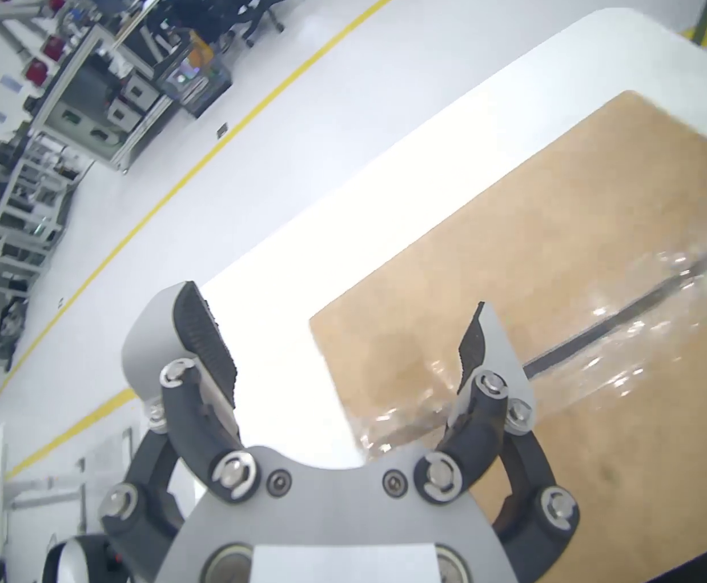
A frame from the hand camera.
Operator: Depth to point x=555, y=419, please. [cm] Answer in JSON.
Robot: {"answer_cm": 15.4}
Operator: From where this photo was taken, how far away is point x=150, y=148? [cm] Answer in JSON.
Robot: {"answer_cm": 252.5}
Operator: Tell me which of point x=64, y=405 and point x=147, y=512 is more distant from the lens. Answer in JSON.
Robot: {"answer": "point x=64, y=405"}
Operator: Along the camera's optical axis, how much farther is point x=189, y=73 than point x=583, y=473? [cm] Answer in JSON.
Robot: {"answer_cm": 183.7}
Operator: how far between point x=189, y=73 and point x=583, y=473
[cm] Answer in JSON.
Robot: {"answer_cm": 295.0}
